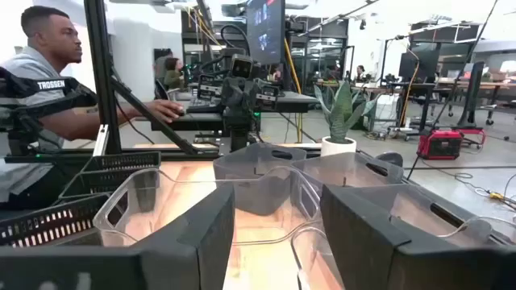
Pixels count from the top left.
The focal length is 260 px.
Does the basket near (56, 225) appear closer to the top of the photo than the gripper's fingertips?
No.
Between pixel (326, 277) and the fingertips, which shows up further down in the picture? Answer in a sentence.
In the picture, pixel (326, 277) appears further down.
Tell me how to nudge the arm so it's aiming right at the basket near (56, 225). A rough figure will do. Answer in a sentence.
The planar move that aligns the end effector with the basket near (56, 225) is 32 centimeters to the left and 20 centimeters down.
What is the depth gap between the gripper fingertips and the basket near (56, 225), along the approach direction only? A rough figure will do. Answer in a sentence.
In the pointing direction, the distance still to close between the jaws and the basket near (56, 225) is 23 centimeters.
